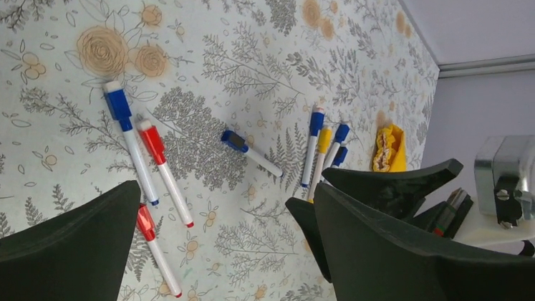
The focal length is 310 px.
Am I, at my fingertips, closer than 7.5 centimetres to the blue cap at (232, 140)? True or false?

False

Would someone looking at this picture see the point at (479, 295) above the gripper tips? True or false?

False.

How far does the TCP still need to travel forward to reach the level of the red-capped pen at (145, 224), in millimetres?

Approximately 40 millimetres.

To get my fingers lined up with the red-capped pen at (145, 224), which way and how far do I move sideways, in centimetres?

Close to 7.3 centimetres to the left.

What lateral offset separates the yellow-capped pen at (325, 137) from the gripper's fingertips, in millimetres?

133 millimetres to the right.

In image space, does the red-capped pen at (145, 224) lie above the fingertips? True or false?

False.

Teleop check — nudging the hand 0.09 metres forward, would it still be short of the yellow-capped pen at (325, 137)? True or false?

True

